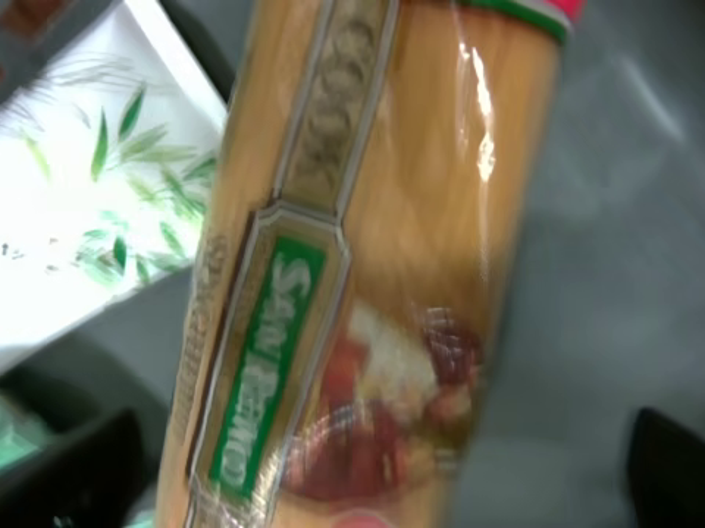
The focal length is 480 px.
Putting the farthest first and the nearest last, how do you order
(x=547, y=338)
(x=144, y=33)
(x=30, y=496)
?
(x=547, y=338)
(x=144, y=33)
(x=30, y=496)

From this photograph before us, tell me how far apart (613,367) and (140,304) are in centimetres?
14.5

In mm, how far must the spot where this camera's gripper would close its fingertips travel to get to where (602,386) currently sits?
86

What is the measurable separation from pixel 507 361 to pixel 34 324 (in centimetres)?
14.1

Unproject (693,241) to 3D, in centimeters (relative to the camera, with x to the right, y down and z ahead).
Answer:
(9.6, -0.6, 12.8)

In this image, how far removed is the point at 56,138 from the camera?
121 mm

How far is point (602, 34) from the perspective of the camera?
4.81 inches

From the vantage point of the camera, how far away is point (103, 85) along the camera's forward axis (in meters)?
0.120

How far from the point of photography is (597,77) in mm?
125

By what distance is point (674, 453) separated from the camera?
2.96 inches

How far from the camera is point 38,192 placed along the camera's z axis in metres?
0.125

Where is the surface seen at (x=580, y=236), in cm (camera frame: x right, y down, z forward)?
(6.6, -0.8, 13.5)

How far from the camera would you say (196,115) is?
11.9 cm

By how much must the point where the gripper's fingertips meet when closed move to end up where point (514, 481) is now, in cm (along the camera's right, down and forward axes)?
(4.9, 3.8, 5.8)

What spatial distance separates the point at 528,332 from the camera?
143 mm

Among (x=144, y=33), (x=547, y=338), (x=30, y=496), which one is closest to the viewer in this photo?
(x=30, y=496)

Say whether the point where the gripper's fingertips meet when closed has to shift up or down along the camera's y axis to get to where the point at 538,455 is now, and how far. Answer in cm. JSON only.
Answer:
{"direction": "down", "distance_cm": 2.8}

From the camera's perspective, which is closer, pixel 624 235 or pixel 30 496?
pixel 30 496

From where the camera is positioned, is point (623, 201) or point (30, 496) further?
point (623, 201)

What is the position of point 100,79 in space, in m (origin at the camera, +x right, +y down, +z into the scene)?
(-0.062, -0.045, 0.120)

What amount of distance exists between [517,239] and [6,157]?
137 mm

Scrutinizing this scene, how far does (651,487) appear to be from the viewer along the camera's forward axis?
82 mm

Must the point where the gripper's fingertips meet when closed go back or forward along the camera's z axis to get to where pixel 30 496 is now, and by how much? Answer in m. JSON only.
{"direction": "back", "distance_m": 0.030}

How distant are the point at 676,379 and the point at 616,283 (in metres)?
0.035

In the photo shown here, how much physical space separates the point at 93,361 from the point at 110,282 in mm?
40

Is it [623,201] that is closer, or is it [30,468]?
[30,468]

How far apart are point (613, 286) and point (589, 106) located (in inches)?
2.05
